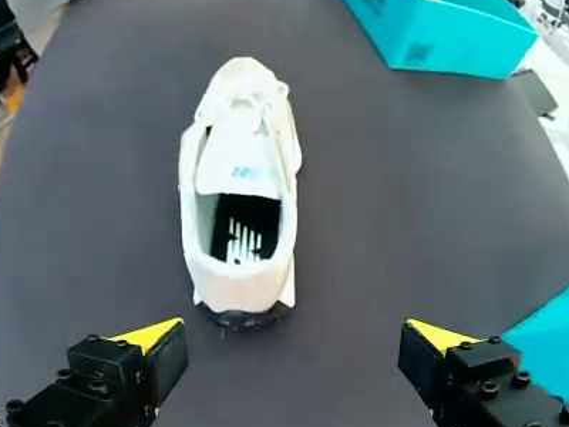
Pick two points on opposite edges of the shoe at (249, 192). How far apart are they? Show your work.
Actual size ≈ 8.8 cm
Opposite edges: (179, 192), (296, 192)
Apparent size = 296 - 179 = 117 px
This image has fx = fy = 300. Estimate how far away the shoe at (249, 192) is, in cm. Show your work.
Depth = focal length · actual size / apparent size = 300 · 8.8 / 117 = 22.6 cm
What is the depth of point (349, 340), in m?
0.269
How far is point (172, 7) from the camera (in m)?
0.442
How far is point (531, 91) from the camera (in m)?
1.087
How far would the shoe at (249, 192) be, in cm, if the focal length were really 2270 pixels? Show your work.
Depth = focal length · actual size / apparent size = 2270 · 8.8 / 117 = 170.7 cm
